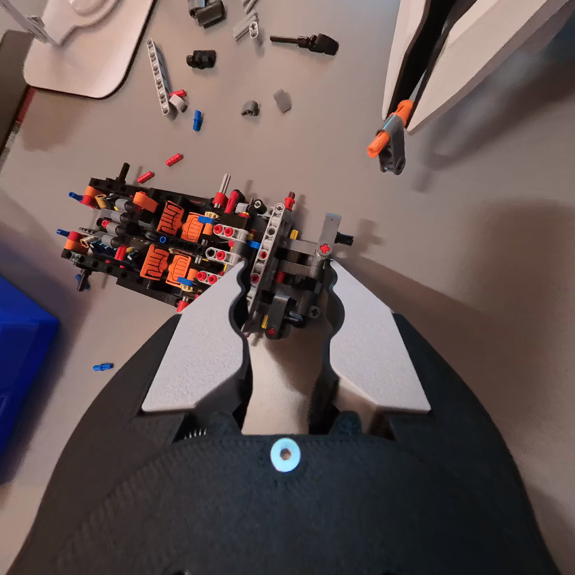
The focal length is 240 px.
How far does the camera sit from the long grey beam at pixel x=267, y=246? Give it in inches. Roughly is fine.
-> 6 in.
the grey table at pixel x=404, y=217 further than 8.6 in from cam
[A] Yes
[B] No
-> B
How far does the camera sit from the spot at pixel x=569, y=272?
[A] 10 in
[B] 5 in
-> B
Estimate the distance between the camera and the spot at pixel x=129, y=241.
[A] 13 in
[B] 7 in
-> B
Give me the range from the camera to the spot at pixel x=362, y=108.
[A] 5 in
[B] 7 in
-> B
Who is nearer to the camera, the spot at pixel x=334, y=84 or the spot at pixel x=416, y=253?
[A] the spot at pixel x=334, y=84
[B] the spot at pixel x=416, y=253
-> B
